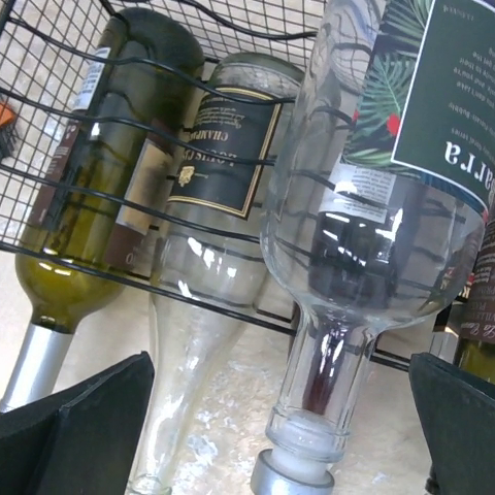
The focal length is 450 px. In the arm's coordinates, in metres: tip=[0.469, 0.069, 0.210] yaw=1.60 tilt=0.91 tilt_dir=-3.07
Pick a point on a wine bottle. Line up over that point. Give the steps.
Wine bottle: at (381, 206)
Where the gripper would land: (286, 356)
Gap right in the image ≈ 0.035 m
Gap up in the image ≈ 0.053 m
Image right, in the arm's axes = (cos(yaw), sin(yaw)) = (cos(1.60), sin(1.60)) = (-0.029, 1.000)
Image up, in the arm's axes = (-sin(yaw), cos(yaw)) = (-1.000, -0.029)
Move = gap right * image right + gap up * image up = 0.035 * (-0.029, 1.000) + 0.053 * (-1.000, -0.029) = (-0.054, 0.033) m
New position = tip + move = (0.469, 0.069) + (-0.054, 0.033) = (0.415, 0.102) m
Length of the move = sqrt((-0.054)^2 + 0.033^2) = 0.063 m
Lined up before the move (within 0.02 m)? 0.063 >= 0.02, so no
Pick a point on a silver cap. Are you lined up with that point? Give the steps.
Silver cap: at (265, 474)
Where the gripper would land: (286, 356)
Gap right in the image ≈ -0.008 m
Gap up in the image ≈ -0.045 m
Image right, in the arm's axes = (cos(yaw), sin(yaw)) = (cos(1.60), sin(1.60)) = (-0.029, 1.000)
Image up, in the arm's axes = (-sin(yaw), cos(yaw)) = (-1.000, -0.029)
Move = gap right * image right + gap up * image up = -0.008 * (-0.029, 1.000) + (-0.045) * (-1.000, -0.029) = (0.045, -0.007) m
New position = tip + move = (0.469, 0.069) + (0.045, -0.007) = (0.514, 0.062) m
Length of the move = sqrt(0.045^2 + (-0.007)^2) = 0.046 m
Lined up (within 0.02 m)? 0.046 >= 0.02, so no
